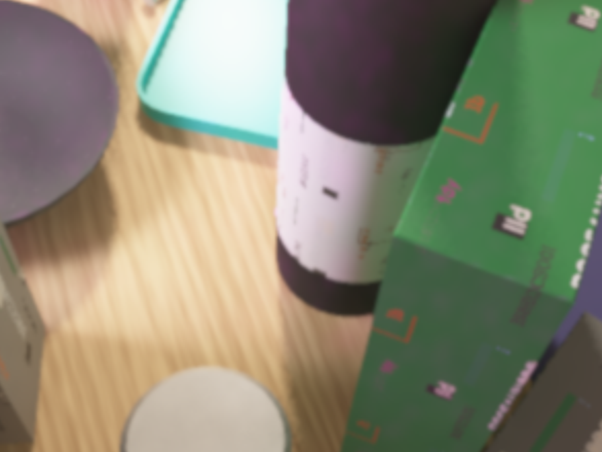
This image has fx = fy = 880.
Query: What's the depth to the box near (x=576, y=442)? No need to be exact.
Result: 0.43 metres.
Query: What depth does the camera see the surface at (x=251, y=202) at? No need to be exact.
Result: 0.56 metres.
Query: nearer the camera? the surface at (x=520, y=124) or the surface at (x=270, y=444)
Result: The surface at (x=520, y=124).
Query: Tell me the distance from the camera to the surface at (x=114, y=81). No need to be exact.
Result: 0.55 metres.
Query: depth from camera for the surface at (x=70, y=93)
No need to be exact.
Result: 0.58 metres.
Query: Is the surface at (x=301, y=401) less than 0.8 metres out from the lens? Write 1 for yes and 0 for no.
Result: 1
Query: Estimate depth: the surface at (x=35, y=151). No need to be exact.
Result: 0.57 metres.
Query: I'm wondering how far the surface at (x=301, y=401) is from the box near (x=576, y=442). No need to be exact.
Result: 0.15 metres.
